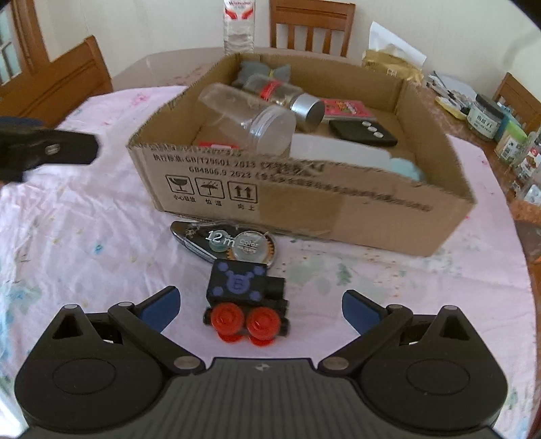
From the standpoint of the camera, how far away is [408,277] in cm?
17.8

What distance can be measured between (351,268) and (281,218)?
0.067 meters

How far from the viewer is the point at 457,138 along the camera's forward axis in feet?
0.999

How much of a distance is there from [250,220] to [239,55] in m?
0.258

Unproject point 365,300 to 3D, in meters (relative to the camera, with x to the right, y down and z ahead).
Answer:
(0.049, 0.032, 0.108)

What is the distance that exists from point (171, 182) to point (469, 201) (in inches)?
8.28

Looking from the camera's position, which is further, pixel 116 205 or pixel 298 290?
pixel 116 205

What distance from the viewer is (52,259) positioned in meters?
0.184

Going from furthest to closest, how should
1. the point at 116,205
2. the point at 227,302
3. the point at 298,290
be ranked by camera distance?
the point at 116,205, the point at 298,290, the point at 227,302

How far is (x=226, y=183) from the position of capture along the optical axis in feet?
0.539

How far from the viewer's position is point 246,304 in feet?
0.477

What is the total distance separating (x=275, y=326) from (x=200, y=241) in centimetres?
8.7

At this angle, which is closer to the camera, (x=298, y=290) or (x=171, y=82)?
(x=298, y=290)

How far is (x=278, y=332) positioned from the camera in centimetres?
13.5

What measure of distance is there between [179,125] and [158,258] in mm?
124

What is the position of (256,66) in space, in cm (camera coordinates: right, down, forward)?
(-0.7, -21.6, 27.9)

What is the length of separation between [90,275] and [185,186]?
116 mm

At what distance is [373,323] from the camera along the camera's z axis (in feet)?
0.309

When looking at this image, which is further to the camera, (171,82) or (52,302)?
(171,82)

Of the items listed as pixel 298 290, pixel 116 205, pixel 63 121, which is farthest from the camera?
pixel 63 121

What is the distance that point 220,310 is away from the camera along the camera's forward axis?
141 mm

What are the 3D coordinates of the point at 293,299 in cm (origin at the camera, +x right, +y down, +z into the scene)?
(2.2, 4.8, 17.3)

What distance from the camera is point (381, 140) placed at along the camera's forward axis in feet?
0.769
